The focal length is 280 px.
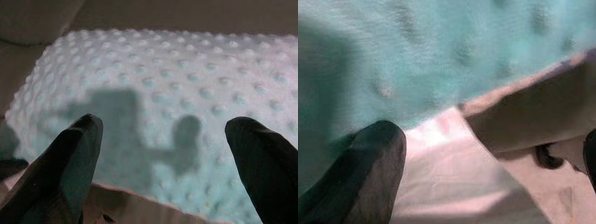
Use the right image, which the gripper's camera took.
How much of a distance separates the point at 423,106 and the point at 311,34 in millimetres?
42

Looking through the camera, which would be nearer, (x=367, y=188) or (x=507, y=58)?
(x=367, y=188)

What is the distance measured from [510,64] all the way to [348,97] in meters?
0.06

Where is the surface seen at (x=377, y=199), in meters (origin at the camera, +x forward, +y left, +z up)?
(0.074, 0.018, -0.023)

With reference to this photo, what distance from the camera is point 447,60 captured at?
0.09 metres

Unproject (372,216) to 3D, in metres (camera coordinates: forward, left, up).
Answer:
(0.072, 0.018, -0.026)

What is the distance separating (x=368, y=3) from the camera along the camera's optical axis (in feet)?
0.25

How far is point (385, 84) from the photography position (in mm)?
87

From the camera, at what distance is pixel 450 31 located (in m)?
0.09

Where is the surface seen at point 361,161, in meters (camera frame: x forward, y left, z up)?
(0.072, 0.021, -0.012)

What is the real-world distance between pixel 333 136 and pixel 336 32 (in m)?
0.03

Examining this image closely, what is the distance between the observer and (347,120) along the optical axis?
0.09 metres

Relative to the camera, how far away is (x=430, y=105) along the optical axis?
105 mm

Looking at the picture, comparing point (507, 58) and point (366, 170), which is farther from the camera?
point (507, 58)

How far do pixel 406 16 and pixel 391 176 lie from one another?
1.76 inches

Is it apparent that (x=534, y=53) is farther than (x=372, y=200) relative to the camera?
Yes

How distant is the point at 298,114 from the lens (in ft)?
0.27

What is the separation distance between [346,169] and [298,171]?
0.03m

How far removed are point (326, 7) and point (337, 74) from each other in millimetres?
17

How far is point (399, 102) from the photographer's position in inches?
3.75

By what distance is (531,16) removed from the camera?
89mm
